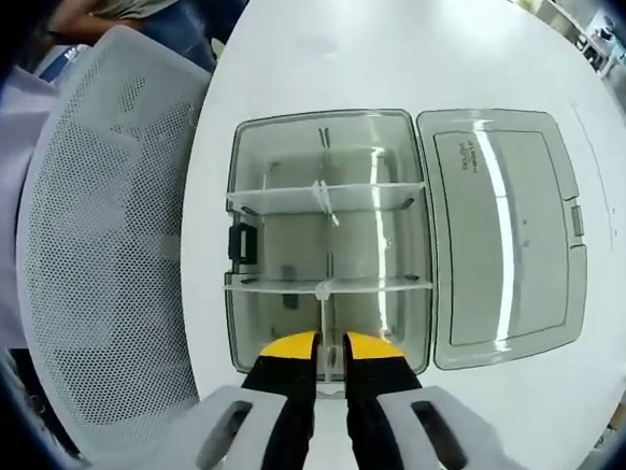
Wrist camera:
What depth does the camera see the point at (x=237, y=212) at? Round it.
Approximately 5 in.
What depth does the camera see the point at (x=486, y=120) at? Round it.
Approximately 4 in.
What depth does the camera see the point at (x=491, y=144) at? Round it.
Approximately 4 in.
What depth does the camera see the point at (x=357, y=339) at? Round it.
Approximately 4 in.
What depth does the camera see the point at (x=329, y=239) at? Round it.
Approximately 6 in.
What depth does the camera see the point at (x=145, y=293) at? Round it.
Approximately 7 in.
